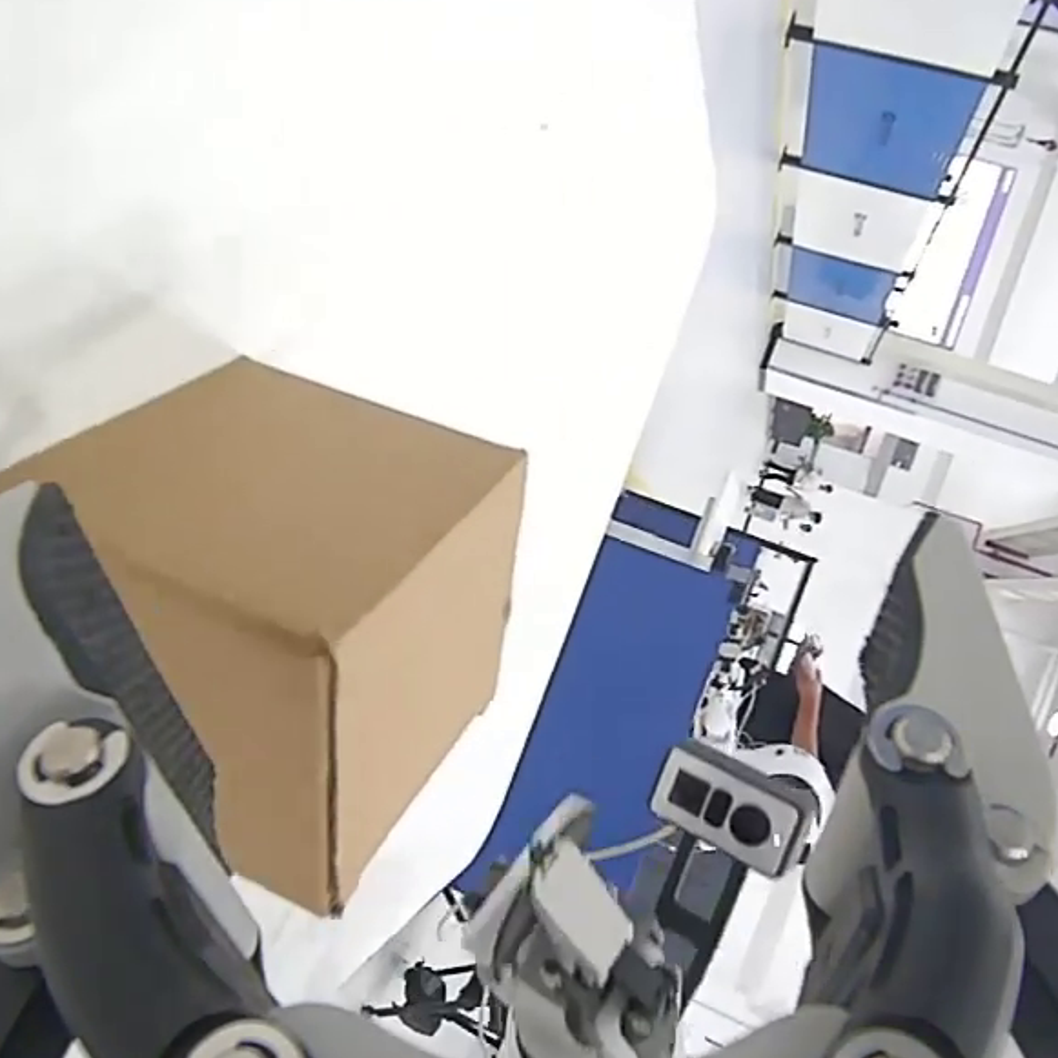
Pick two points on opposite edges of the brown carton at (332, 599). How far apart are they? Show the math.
Physical size ≈ 10.5 cm
Edges: (179, 388), (444, 754)
Size in pixels = √((444 − 179)² + (754 − 388)²) = 452 px
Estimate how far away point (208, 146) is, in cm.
18.8
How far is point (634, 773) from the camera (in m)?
1.278
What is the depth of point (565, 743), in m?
1.300
